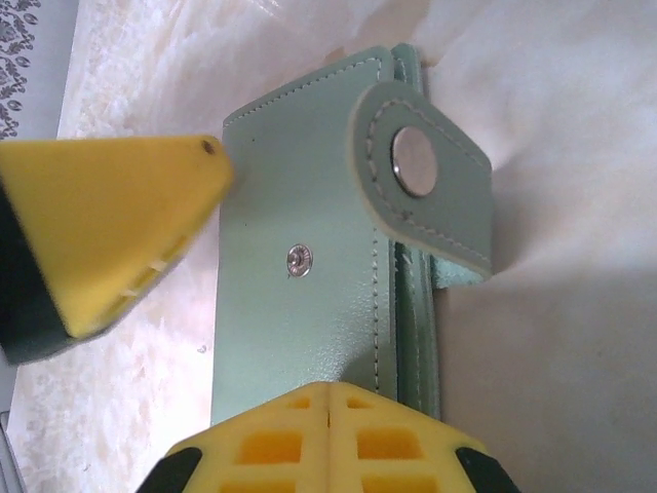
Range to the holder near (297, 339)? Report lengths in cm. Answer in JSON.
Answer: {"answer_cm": 10}
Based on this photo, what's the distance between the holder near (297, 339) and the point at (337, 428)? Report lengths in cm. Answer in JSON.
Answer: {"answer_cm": 4}
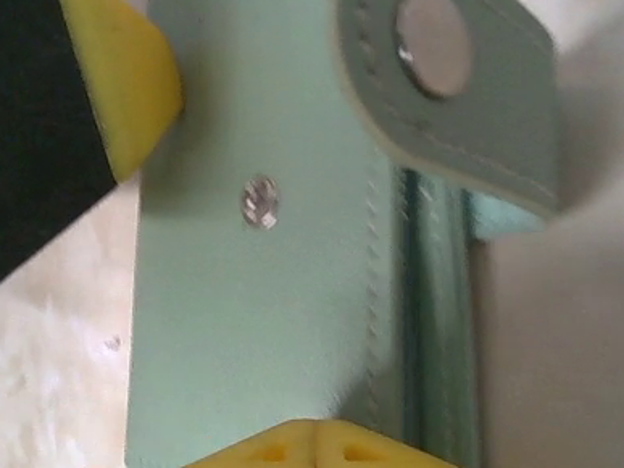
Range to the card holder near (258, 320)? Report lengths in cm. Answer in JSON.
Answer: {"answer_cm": 11}
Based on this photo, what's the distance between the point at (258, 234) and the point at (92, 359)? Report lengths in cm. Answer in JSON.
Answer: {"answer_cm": 9}
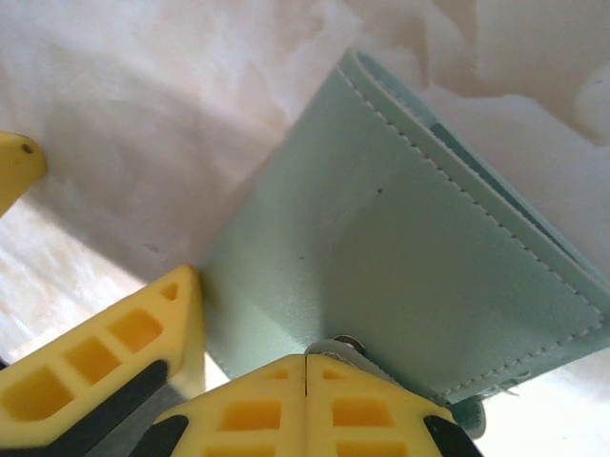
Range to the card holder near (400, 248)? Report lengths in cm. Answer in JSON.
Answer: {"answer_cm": 8}
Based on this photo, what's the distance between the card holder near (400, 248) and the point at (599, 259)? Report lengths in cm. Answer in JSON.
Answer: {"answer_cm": 4}
